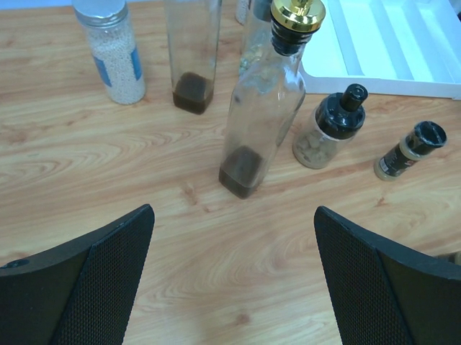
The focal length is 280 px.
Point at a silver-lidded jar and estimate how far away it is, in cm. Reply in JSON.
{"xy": [104, 19], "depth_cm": 31.2}
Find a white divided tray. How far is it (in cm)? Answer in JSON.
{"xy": [397, 47], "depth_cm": 54.4}
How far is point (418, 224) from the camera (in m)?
0.41
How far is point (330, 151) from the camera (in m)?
0.38
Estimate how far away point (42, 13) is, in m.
0.50
